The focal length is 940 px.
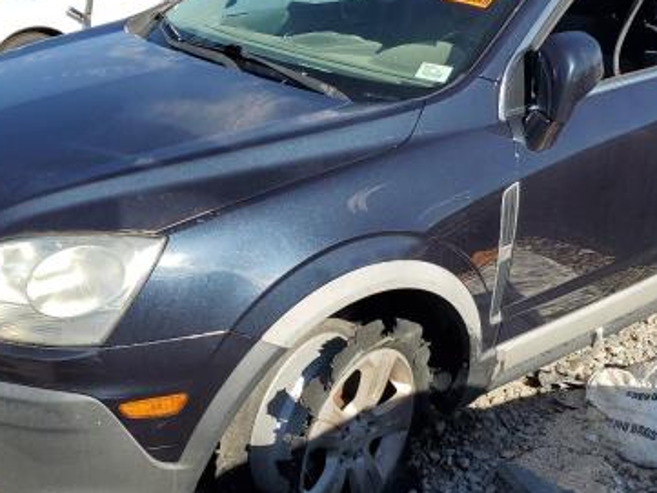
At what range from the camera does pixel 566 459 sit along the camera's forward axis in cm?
338

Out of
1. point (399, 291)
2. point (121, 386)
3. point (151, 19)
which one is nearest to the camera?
point (121, 386)

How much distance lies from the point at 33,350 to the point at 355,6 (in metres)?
1.75

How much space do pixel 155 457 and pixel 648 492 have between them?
1.86 m

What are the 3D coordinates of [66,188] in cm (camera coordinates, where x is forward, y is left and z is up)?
(227, 64, 14)

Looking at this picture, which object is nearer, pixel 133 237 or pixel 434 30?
pixel 133 237

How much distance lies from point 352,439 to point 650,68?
5.68ft

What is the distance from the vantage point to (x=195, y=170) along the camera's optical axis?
7.70ft

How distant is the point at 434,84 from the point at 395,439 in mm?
1089

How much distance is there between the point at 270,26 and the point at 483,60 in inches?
35.3

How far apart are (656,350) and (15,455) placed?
3076mm

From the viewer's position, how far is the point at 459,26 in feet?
9.75

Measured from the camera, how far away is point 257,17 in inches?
136

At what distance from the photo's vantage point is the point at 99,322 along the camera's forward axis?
214cm

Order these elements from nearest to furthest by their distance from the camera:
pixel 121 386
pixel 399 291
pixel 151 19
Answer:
pixel 121 386
pixel 399 291
pixel 151 19

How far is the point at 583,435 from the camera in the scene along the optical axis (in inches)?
140

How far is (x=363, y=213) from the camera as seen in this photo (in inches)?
96.1

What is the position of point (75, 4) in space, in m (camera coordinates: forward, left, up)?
(6.81, 1.84, 1.76)

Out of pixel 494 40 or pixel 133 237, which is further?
pixel 494 40

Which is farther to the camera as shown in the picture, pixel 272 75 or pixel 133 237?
pixel 272 75

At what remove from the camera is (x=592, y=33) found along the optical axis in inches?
141

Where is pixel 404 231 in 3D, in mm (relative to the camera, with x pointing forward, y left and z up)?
(2524, -205, 39)

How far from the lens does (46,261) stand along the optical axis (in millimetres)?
2167
